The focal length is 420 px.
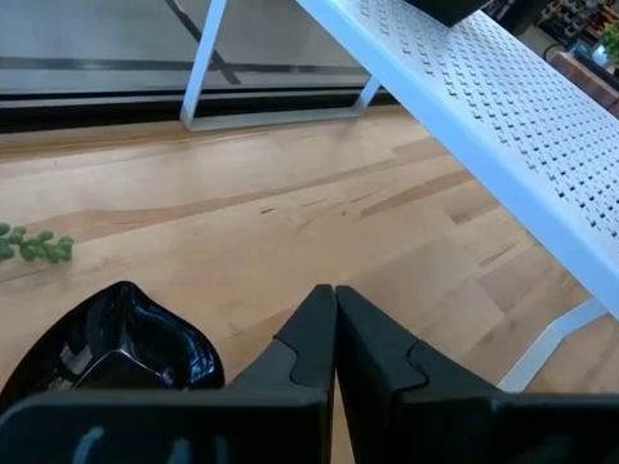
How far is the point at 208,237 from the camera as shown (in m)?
0.27

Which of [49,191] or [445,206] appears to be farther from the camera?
[445,206]

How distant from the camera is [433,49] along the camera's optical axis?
0.23 metres

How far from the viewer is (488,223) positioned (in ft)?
1.48

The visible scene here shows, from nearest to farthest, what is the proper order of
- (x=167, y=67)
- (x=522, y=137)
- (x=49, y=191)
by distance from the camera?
(x=522, y=137) → (x=49, y=191) → (x=167, y=67)

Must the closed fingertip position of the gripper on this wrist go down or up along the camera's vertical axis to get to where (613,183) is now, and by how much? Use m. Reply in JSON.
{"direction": "up", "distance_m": 0.044}

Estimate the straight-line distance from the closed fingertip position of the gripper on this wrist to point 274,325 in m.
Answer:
0.15

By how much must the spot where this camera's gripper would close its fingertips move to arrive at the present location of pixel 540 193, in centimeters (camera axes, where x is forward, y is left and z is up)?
(5.1, -8.1, 3.5)

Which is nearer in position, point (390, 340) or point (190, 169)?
point (390, 340)

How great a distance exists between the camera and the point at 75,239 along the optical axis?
232mm

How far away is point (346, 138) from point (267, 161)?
11.7 cm

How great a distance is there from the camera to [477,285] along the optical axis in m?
0.37

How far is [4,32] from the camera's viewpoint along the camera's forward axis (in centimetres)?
152.7

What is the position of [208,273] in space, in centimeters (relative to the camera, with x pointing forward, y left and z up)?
(25.6, 6.2, -2.6)

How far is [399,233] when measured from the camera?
370 millimetres

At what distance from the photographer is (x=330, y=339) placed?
74mm

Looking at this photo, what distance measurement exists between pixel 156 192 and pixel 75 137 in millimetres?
68

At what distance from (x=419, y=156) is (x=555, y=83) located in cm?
18.5

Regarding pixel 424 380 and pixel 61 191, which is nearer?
pixel 424 380

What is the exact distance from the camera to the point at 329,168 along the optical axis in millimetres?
388

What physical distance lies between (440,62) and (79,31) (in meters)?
1.98

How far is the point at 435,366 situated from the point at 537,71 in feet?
1.02

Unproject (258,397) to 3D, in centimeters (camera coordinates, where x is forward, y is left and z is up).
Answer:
(3.4, 0.4, -1.4)

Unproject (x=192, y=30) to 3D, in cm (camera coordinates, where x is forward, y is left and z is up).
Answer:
(217.0, 61.0, 105.5)

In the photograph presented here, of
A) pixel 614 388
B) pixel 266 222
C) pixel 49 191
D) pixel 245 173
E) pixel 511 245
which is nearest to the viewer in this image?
pixel 49 191

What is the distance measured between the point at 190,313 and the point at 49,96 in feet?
0.59

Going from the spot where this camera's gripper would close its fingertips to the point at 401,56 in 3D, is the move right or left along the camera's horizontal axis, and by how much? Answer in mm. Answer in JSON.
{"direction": "right", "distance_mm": 35}
